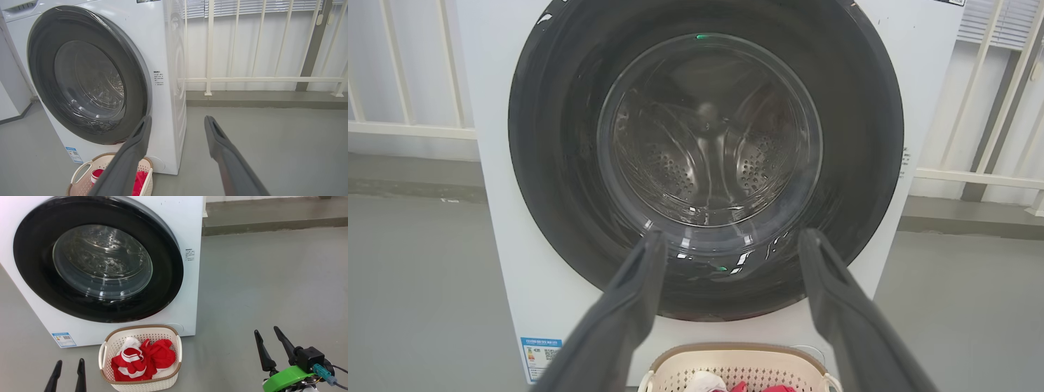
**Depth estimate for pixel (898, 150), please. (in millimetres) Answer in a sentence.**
I'd say 390 millimetres.

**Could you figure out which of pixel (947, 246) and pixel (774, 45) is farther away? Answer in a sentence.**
Pixel (947, 246) is more distant.

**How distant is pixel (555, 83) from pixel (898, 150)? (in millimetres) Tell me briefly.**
About 410 millimetres apart.

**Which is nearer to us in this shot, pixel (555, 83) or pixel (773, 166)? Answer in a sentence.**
Pixel (555, 83) is the nearer one.

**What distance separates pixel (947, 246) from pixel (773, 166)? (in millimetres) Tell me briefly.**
Straight line: 1116 millimetres.

